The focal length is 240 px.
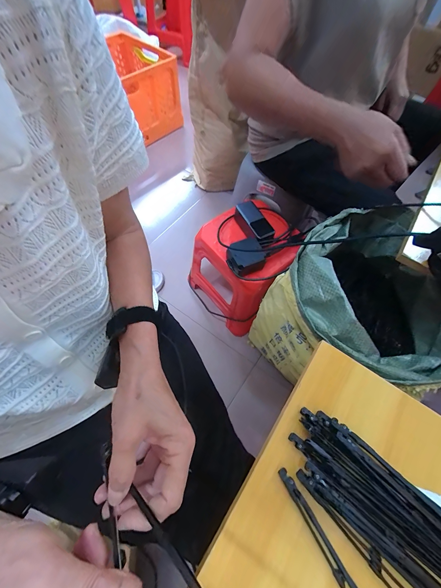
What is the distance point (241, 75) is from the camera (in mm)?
456

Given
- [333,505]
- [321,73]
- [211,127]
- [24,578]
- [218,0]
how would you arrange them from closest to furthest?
[24,578] < [333,505] < [218,0] < [321,73] < [211,127]

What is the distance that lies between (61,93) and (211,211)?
968mm

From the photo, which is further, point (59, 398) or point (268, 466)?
point (59, 398)

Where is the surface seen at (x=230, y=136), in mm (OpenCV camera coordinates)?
(33, -540, 830)

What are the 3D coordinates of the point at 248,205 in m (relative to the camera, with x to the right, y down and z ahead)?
(0.078, -0.250, 0.681)

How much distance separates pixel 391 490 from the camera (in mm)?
226

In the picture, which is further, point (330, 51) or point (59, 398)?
point (330, 51)

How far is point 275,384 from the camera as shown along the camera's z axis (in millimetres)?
758

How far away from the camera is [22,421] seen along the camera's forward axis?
27.6 centimetres

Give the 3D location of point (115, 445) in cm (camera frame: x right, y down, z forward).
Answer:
(-7.9, 11.3, 18.1)

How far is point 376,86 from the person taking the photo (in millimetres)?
571

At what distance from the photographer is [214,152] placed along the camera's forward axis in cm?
91.8

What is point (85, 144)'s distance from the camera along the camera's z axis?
17.7 centimetres

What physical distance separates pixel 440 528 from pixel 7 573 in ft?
1.090

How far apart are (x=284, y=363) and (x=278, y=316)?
0.474 ft

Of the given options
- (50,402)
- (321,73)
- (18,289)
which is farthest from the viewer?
(321,73)

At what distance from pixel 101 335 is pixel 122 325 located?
3.10 inches

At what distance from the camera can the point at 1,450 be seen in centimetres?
28.9

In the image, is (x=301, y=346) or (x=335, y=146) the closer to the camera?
(x=335, y=146)

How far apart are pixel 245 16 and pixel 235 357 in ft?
2.572

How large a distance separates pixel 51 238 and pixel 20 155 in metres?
0.062

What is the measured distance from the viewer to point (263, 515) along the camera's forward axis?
22.4 cm
